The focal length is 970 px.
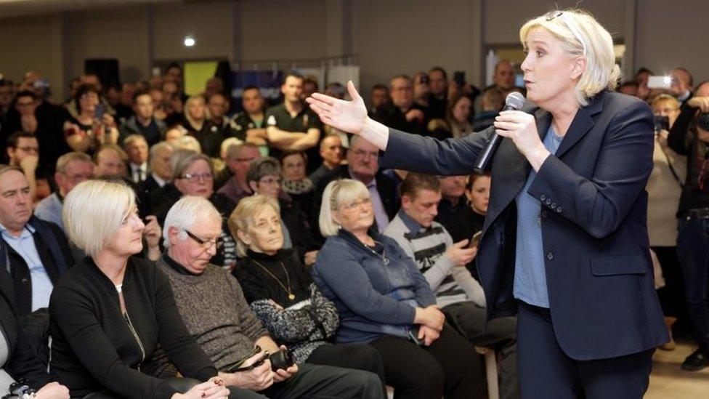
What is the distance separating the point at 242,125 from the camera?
7484 millimetres

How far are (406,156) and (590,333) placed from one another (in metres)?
0.60

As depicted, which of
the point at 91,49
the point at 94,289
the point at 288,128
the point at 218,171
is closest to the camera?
the point at 94,289

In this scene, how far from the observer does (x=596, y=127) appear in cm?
217

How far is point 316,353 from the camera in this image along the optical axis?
12.7ft

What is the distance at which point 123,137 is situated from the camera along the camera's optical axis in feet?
24.6

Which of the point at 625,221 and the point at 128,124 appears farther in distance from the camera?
the point at 128,124

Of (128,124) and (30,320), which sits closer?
(30,320)

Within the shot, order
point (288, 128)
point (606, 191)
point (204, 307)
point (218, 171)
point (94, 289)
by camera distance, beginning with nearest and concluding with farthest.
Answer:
point (606, 191) → point (94, 289) → point (204, 307) → point (218, 171) → point (288, 128)

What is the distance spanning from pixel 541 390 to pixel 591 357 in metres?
0.17

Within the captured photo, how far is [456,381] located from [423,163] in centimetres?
195

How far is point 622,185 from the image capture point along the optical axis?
2111mm

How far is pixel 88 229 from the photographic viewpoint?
2973 mm

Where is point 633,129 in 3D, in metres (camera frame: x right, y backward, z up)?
(0.62, -2.14, 0.16)

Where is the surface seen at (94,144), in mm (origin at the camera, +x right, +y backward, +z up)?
(-1941, -7254, 413)

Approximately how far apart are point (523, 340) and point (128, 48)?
11587mm

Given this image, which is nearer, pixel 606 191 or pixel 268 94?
pixel 606 191

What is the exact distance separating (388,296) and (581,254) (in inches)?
81.5

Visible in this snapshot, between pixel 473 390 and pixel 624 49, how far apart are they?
6.32 m

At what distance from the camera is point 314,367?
12.1 ft

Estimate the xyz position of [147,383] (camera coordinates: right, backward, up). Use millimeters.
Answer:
(-607, -2840, -538)

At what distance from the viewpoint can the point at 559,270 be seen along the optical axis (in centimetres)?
216

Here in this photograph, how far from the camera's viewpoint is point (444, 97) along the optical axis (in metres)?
8.63
